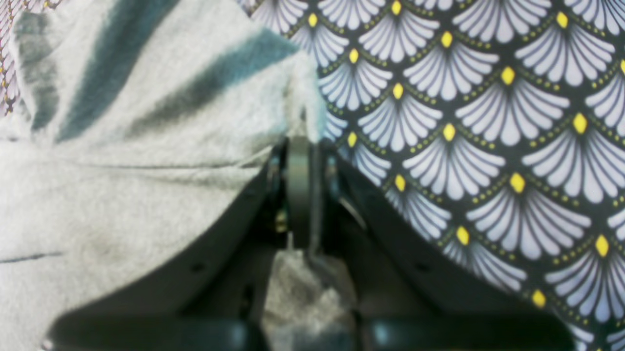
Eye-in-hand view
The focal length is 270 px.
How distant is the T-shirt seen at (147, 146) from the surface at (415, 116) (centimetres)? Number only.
13.4
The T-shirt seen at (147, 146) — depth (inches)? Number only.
5.5
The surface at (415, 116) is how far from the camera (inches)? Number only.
4.4
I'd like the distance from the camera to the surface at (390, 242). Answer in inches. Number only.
2.6
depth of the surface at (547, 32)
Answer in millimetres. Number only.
98
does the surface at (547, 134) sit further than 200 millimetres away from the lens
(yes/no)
no
